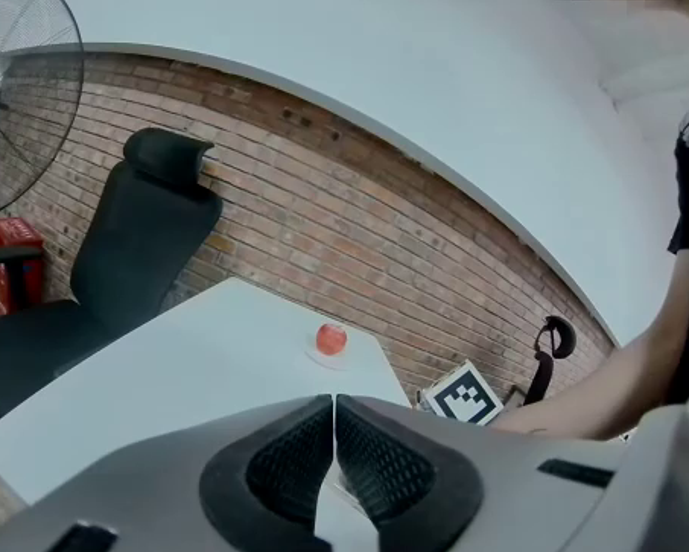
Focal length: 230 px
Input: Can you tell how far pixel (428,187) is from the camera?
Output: Looks like 86.2 cm.
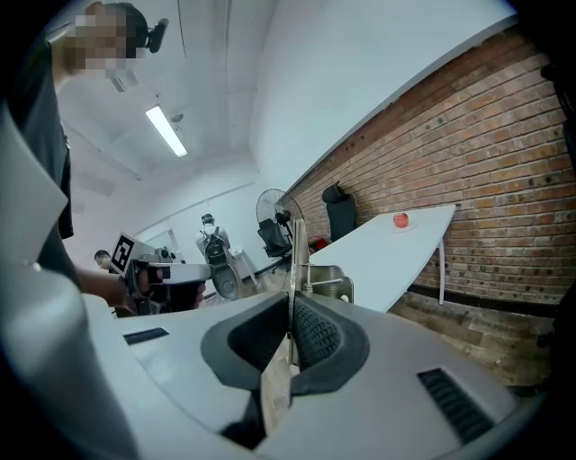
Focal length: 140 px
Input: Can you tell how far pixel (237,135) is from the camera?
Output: Looks like 267.2 cm.
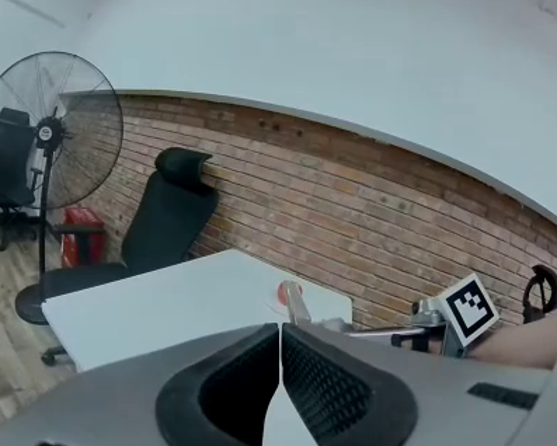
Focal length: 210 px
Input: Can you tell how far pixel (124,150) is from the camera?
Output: Looks like 124.2 cm.
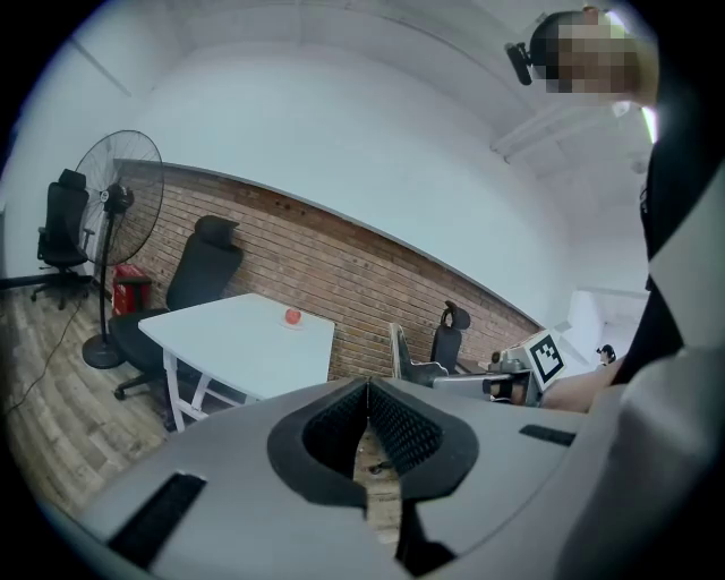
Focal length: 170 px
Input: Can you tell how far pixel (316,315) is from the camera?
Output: Looks like 115.9 cm.
